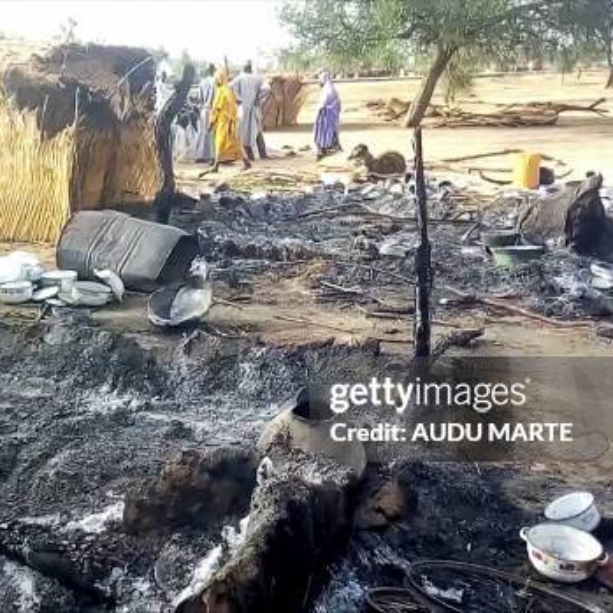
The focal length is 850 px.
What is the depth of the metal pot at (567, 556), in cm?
308.2
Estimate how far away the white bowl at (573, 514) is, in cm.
330.7
